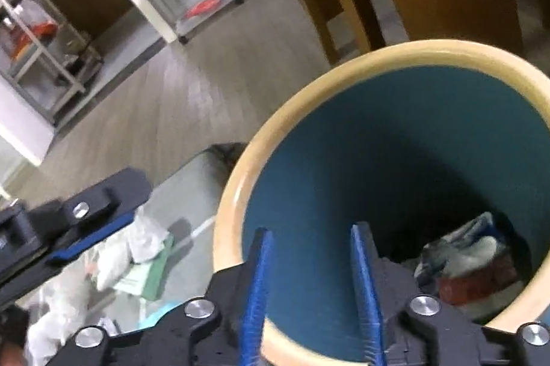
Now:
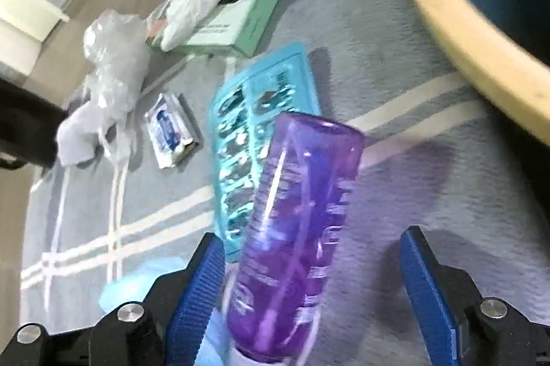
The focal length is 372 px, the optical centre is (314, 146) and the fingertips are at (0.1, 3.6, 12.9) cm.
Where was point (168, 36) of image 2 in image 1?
[100, 282]
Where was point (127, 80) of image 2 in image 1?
[76, 306]
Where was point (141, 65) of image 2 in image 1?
[85, 295]
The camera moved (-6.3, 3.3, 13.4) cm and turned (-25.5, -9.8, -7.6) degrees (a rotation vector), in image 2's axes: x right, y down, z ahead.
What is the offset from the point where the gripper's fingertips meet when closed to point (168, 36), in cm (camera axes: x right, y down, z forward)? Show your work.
Match in image 1: (100, 282)
Lens distortion: too large to triangulate
Estimated depth ≈ 22.8 cm
Right of the camera ≈ -9.8 cm
Down from the camera ≈ -7.3 cm
From the fingertips = (right, down, depth) - fingertips = (-9.8, -7.3, 22.8) - (0.1, 3.6, 12.9) = (-9.9, -10.9, 9.9) cm
Would closing now pinch that exact spot? no
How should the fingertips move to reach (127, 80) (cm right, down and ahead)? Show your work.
Match in image 1: (76, 306)
Lens distortion: too large to triangulate
Estimated depth ≈ 25.7 cm
Right of the camera ≈ -14.4 cm
Down from the camera ≈ -5.0 cm
From the fingertips = (right, down, depth) - fingertips = (-14.4, -5.0, 25.7) - (0.1, 3.6, 12.9) = (-14.5, -8.6, 12.8) cm
Would closing now pinch that exact spot? no
